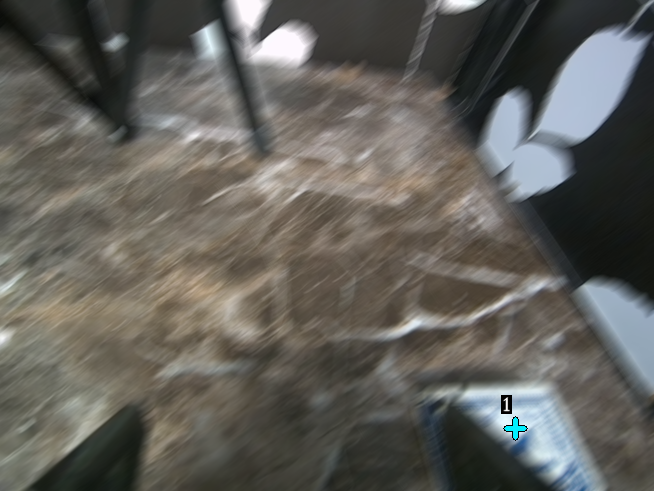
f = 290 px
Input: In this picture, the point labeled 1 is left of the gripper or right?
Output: Right.
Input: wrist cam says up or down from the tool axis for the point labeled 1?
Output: Down.
